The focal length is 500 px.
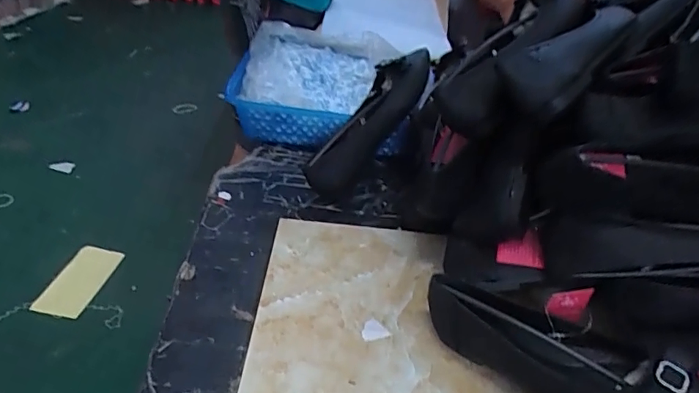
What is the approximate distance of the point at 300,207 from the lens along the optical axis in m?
0.67

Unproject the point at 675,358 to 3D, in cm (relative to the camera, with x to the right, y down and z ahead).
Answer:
(24.5, 12.2, 37.3)

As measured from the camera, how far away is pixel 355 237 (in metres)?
0.61

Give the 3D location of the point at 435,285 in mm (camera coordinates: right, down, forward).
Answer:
(82, 85, 472)

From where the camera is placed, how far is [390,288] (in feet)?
1.79

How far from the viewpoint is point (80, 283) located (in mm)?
1559

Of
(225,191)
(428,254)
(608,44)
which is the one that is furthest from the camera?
(225,191)

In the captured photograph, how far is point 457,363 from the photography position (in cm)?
48.1

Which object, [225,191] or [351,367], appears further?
[225,191]

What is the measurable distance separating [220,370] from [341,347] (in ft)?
0.38

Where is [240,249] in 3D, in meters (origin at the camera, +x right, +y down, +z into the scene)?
(-0.129, 0.063, 0.590)

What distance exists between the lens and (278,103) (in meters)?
0.74

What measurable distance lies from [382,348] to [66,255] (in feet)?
5.12

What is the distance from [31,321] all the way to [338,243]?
118.0 cm

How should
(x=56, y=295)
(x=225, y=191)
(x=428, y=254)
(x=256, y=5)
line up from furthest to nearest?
(x=56, y=295) > (x=256, y=5) > (x=225, y=191) > (x=428, y=254)

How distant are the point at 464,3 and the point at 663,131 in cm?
107.2

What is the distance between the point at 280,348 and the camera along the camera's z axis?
472 mm

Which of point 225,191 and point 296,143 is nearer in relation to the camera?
point 225,191

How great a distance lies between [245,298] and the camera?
530 mm

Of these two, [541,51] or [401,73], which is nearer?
[541,51]

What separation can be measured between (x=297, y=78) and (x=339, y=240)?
1.030 ft

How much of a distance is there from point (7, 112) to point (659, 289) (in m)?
2.49

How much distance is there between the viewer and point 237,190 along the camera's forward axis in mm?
683
